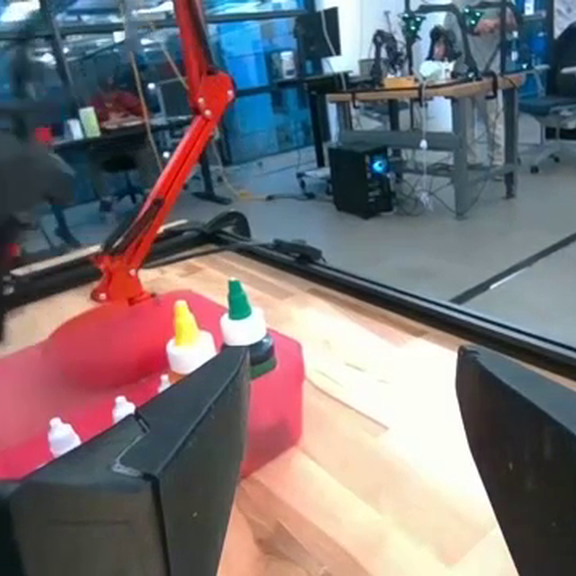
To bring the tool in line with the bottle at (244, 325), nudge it left.
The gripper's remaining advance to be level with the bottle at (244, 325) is eight inches.
